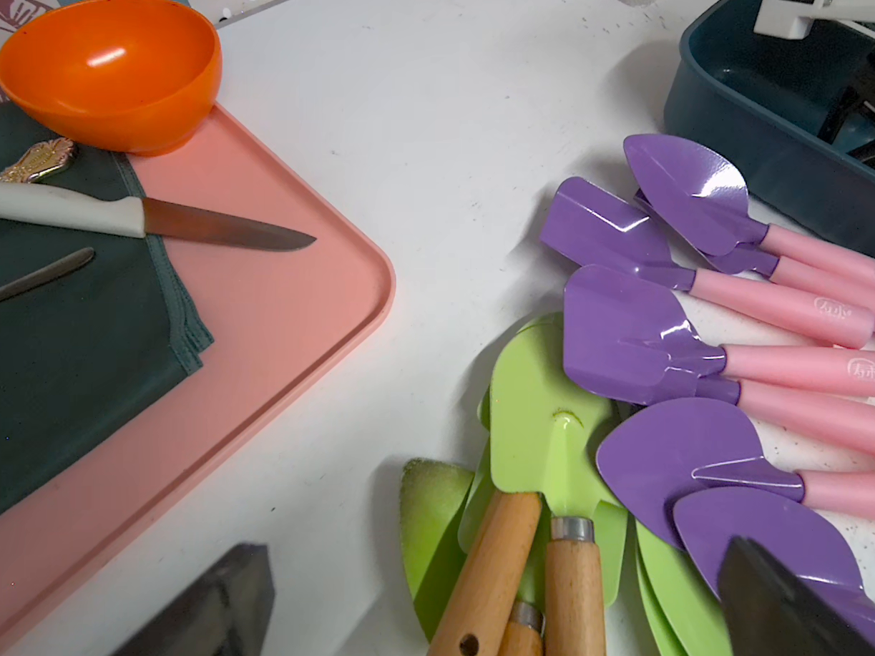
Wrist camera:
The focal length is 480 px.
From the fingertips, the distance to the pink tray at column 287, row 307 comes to 8.4 in.
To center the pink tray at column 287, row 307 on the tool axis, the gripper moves 4.6 in left and 1.7 in down.
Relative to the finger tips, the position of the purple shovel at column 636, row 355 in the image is higher.
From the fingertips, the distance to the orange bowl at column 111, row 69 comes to 14.9 in.
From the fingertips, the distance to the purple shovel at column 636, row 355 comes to 7.0 in.
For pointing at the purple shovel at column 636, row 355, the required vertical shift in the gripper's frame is down.
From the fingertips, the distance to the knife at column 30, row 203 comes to 12.7 in.
